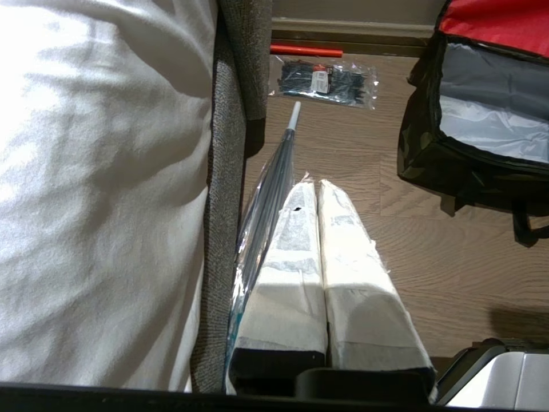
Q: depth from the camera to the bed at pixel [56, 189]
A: 0.156 m
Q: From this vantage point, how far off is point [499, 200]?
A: 0.696 m
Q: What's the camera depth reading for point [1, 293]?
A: 0.134 m
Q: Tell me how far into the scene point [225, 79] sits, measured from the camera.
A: 0.444 m
